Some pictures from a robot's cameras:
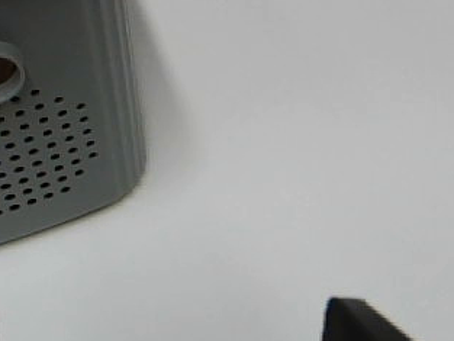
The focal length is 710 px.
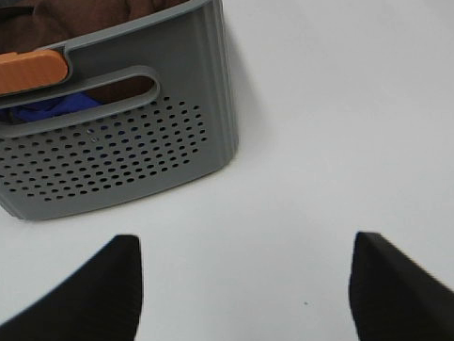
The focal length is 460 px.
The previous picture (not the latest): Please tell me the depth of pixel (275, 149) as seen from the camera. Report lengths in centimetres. 47.8
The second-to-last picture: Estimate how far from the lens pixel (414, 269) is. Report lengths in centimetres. 41.7
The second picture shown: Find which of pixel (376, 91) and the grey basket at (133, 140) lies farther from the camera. pixel (376, 91)
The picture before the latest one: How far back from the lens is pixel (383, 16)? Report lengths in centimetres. 56.0
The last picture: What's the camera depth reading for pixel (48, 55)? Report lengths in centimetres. 28.4
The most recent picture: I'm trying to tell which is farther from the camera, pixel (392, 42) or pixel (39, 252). pixel (392, 42)
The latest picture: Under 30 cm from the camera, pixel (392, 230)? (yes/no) no
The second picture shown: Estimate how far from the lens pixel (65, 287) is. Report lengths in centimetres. 9.2
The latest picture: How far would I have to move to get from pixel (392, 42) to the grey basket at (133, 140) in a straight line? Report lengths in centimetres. 34.3
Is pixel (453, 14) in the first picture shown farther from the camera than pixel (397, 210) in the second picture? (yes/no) yes
